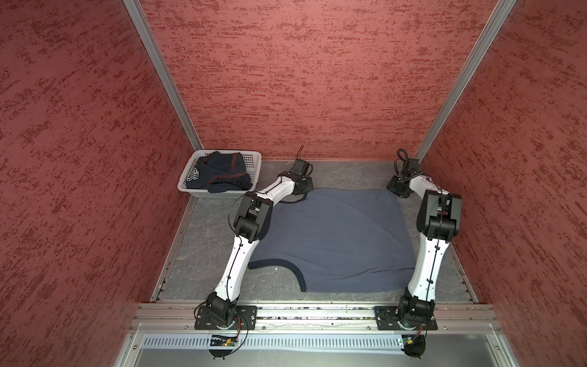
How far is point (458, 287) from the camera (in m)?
0.829
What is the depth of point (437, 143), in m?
1.100
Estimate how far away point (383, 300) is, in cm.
79.6
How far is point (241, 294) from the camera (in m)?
0.801
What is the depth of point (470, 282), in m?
0.886
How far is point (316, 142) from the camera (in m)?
1.168
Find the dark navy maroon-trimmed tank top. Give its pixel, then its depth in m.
(215, 171), 1.070 m
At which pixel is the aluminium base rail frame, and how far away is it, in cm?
(466, 318), 77.6 cm
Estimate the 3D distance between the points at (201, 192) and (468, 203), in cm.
114.2
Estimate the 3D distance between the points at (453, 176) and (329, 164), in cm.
58.1
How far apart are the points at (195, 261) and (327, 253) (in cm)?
52.8
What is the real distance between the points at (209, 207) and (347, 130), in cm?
76.8
